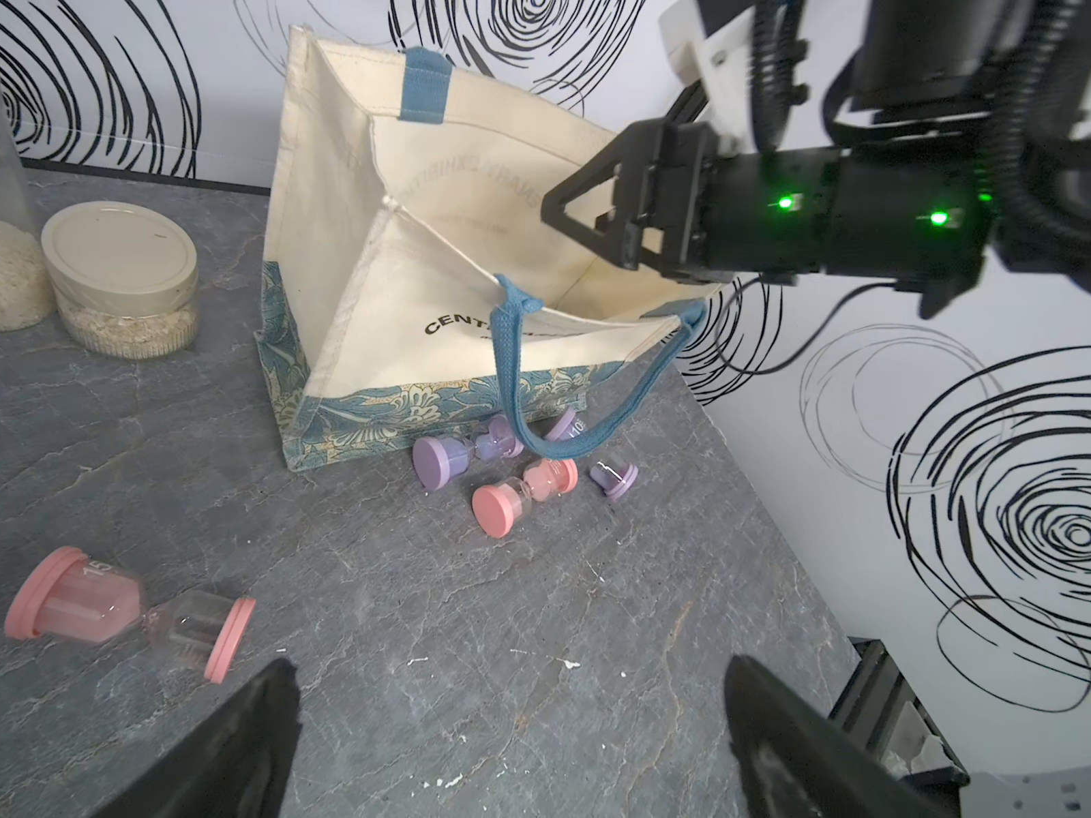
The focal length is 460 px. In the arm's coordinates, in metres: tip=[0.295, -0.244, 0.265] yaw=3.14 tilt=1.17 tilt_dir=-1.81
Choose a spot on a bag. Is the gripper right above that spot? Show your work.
Bag: at (425, 157)
Going straight down, the gripper lands at: (300, 742)
Offset right in the image ≈ -0.026 m (measured in the arm's xy plane; from this camera angle, the point appears right of the landing spot)
Offset up in the image ≈ 0.325 m
Image right, in the arm's axes = (cos(yaw), sin(yaw)) = (cos(3.14), sin(3.14)) = (-1.000, 0.002)
Image up, in the arm's axes = (-sin(yaw), cos(yaw)) = (-0.002, -1.000)
Move = offset right · image right + offset up · image up = -0.026 · (-1.000, 0.002) + 0.325 · (-0.002, -1.000) = (0.025, -0.325) m
Goal = tip + move = (0.295, -0.244) + (0.025, -0.325) = (0.320, -0.569) m
Length of the move = √(0.025² + (-0.325)²) = 0.326 m
Lined up (within 0.02 m)? 0.326 ≥ 0.02, so no
